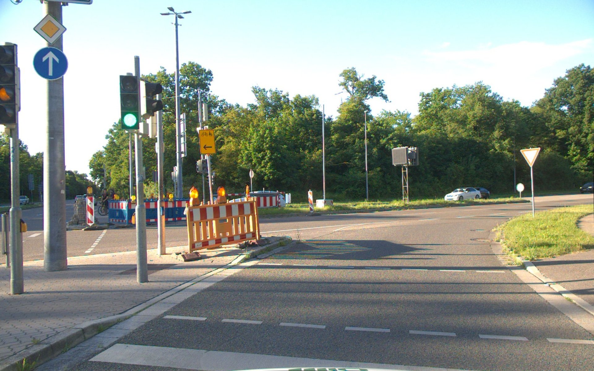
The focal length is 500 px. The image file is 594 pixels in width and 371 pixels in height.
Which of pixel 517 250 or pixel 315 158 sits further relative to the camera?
pixel 315 158

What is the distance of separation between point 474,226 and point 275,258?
10409 mm

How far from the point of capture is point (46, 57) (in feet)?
30.6

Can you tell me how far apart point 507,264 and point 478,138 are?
2840 inches

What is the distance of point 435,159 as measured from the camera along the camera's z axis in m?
71.2

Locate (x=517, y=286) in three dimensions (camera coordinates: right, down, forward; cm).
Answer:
(332, 152, 771)

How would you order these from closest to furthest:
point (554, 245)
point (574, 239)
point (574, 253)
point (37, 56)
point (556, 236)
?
point (37, 56), point (574, 253), point (554, 245), point (574, 239), point (556, 236)

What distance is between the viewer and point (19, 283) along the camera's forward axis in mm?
7238

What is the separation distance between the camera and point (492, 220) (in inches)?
841

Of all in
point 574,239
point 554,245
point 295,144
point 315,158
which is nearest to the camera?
point 554,245

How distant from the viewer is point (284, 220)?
902 inches

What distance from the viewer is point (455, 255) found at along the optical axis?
1106cm

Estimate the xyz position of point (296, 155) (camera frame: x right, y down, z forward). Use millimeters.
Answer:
(-630, -3075, 59953)

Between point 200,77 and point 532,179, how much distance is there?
53.8m

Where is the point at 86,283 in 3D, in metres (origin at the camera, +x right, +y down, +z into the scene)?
(-3.45, 1.55, 8.00)

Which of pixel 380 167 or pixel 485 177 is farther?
pixel 485 177

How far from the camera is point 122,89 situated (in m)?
7.80

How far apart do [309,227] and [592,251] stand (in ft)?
32.8

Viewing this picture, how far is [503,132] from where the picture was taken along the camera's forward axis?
74.7 m

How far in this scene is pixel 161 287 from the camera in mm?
7502

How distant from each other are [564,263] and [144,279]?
7.54m

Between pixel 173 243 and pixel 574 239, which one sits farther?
pixel 173 243

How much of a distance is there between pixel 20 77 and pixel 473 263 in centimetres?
858
